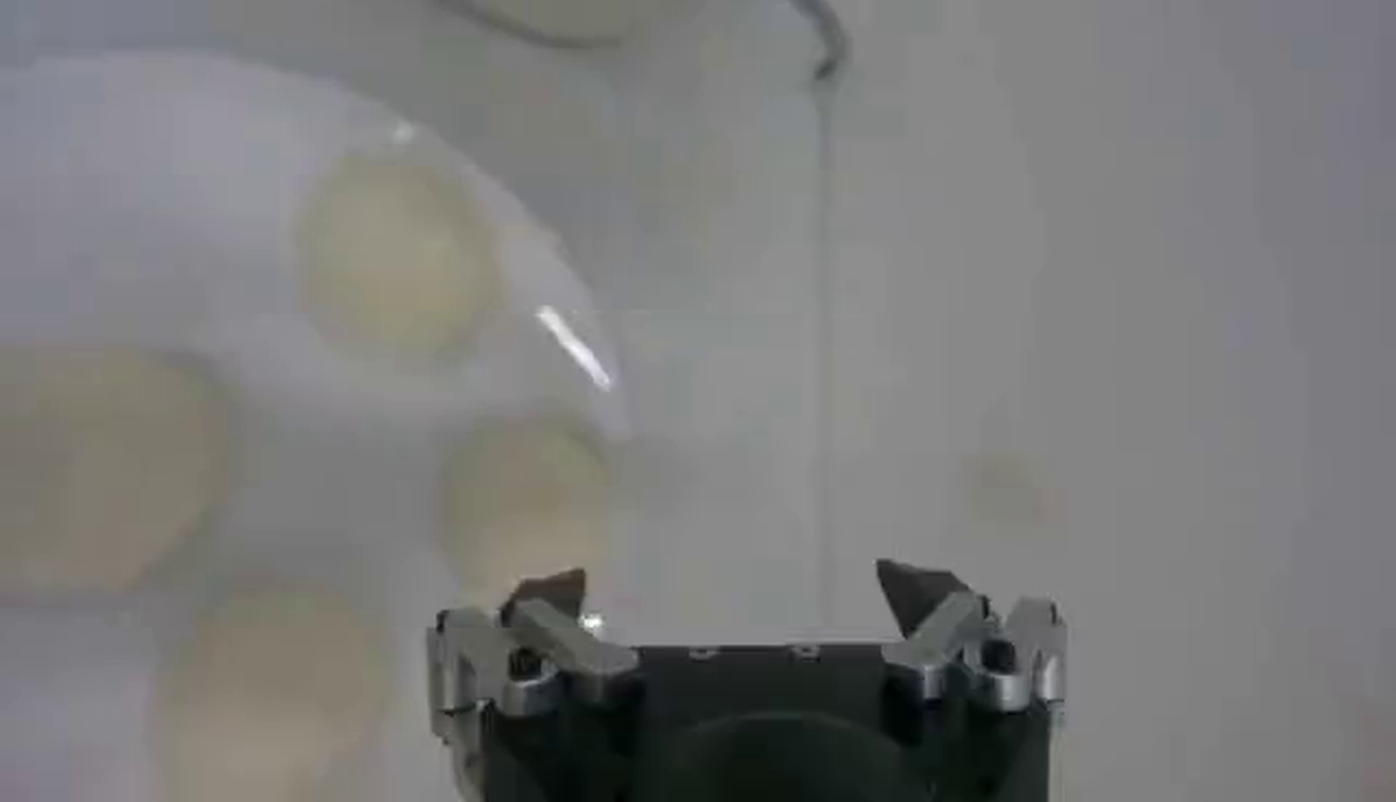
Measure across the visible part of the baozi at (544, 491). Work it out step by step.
Physical size ≈ 9.1 cm
Edges: (441, 538), (608, 463)
Apparent size = √((608 − 441)² + (538 − 463)²) = 183 px
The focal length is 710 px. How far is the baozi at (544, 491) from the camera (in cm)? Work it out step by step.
Depth = focal length × physical size / apparent size = 710 × 9.1 / 183 = 35.3 cm
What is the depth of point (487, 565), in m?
0.34
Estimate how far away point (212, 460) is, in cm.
26.6
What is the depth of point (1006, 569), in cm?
43.3
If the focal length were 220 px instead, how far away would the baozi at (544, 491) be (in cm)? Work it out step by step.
Depth = focal length × physical size / apparent size = 220 × 9.1 / 183 = 10.9 cm
